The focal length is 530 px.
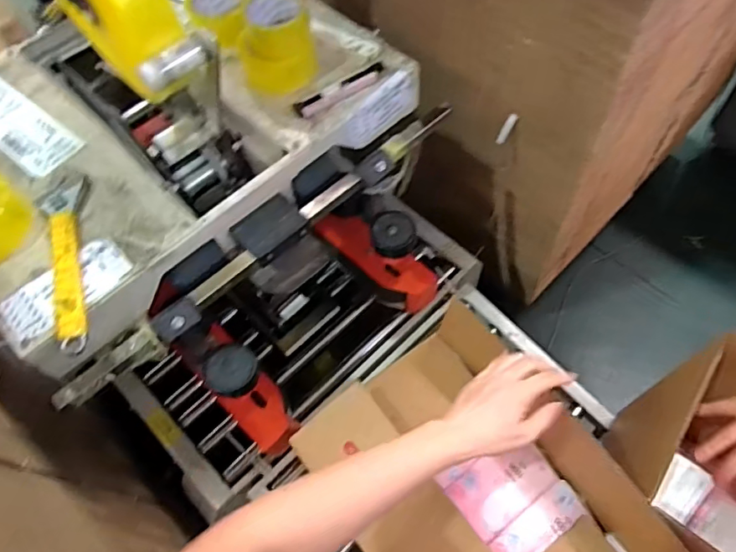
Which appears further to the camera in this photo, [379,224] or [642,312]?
[642,312]

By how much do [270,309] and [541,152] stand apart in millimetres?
620

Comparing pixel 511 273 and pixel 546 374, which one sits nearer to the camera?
pixel 546 374

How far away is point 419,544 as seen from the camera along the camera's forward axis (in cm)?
63.4

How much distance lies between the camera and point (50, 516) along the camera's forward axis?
2.276 ft

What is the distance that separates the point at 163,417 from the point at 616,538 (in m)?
0.79

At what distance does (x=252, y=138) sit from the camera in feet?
2.78

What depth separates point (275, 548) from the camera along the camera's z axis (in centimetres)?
39.9

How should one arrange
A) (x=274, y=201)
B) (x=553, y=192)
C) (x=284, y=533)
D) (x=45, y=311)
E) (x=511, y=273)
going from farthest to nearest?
(x=511, y=273)
(x=553, y=192)
(x=274, y=201)
(x=45, y=311)
(x=284, y=533)

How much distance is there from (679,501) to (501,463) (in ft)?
0.75

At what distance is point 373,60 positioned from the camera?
842 mm

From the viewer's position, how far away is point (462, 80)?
1029 mm

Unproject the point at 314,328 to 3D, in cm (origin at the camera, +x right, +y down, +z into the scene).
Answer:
(-10.7, 10.9, 107.9)

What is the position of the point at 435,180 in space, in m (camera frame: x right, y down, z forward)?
(0.179, -0.245, 1.381)

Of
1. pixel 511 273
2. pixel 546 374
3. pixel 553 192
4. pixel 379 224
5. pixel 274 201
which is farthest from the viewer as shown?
pixel 511 273

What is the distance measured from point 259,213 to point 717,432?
673mm

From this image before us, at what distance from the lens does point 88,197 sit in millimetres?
756

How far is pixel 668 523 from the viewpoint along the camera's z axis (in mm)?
563

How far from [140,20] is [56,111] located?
1.487 ft

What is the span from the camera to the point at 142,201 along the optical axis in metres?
0.75

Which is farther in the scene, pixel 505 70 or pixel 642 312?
pixel 642 312

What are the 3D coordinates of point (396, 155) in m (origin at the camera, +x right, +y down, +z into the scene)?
(0.045, -0.182, 0.815)

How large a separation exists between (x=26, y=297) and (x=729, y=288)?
1.84m
